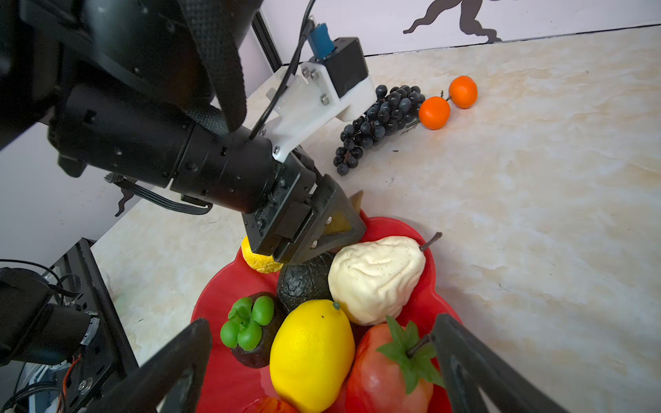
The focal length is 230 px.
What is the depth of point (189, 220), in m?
0.444
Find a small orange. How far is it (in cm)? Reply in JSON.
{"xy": [462, 91], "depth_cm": 33.5}
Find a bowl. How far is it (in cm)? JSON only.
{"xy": [235, 384], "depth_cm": 22.4}
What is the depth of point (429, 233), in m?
0.261
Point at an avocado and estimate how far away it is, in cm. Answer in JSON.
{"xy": [304, 278], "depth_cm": 22.3}
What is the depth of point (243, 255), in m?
0.275
